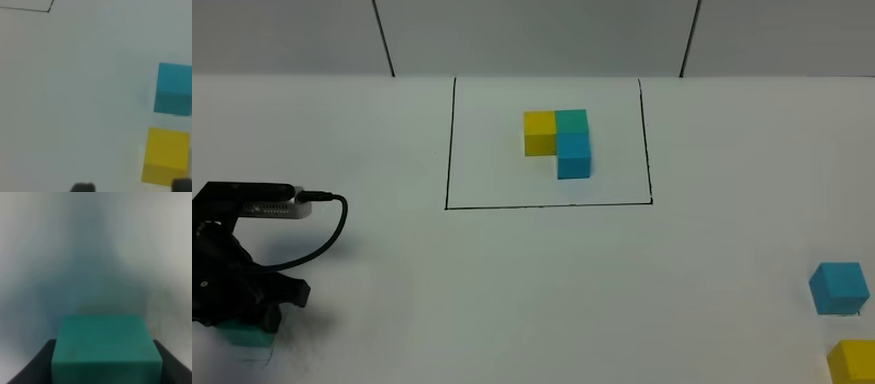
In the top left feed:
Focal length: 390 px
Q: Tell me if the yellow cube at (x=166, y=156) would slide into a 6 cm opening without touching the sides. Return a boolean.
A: True
